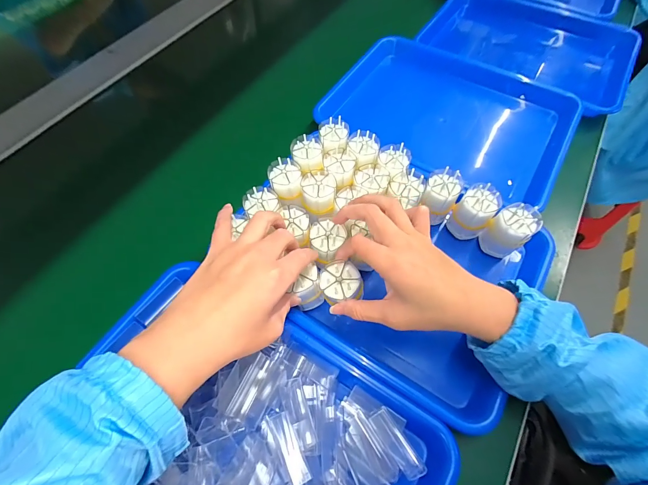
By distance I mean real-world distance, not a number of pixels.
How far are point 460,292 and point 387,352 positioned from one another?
0.117 meters

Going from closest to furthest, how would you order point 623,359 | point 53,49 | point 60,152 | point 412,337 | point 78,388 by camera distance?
point 78,388 < point 623,359 < point 412,337 < point 53,49 < point 60,152

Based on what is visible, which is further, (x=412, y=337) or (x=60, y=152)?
(x=60, y=152)

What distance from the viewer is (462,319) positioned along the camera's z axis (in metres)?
0.252

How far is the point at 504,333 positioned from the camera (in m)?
0.241

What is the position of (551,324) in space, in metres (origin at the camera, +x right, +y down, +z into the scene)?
(0.170, 0.061, 0.236)

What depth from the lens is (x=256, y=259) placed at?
0.225 meters

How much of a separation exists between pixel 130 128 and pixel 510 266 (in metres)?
1.525

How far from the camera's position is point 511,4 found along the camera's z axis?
0.616m

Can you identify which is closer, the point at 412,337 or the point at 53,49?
the point at 412,337

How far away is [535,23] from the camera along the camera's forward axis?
24.24 inches

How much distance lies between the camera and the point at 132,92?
4.247 ft

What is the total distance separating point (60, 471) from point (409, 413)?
248 millimetres

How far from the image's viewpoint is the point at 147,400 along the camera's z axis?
0.173 meters

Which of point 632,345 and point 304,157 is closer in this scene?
point 632,345

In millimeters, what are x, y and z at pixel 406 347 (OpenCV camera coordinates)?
(87, 111, 333)

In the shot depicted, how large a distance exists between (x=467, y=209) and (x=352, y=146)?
150 mm

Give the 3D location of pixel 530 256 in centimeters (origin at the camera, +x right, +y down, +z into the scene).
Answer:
(23.8, 1.6, 36.3)

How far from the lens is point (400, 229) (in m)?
0.277

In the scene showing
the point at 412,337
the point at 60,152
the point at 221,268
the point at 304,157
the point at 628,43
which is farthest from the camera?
the point at 60,152

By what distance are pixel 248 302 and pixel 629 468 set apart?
31.0cm

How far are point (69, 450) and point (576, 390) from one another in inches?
13.10

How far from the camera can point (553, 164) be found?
0.414 meters
